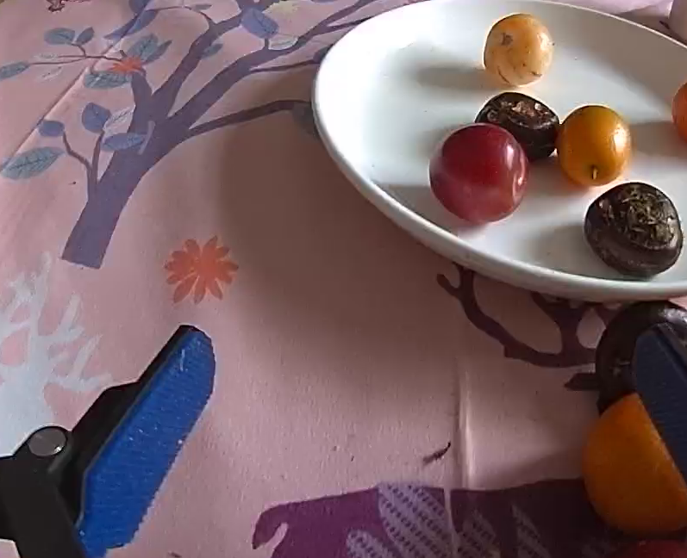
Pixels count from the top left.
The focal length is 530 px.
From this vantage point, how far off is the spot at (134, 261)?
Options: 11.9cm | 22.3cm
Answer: 22.3cm
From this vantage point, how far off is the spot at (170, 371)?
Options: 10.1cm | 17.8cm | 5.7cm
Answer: 10.1cm
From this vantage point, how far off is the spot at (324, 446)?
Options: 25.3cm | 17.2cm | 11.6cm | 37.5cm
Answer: 17.2cm
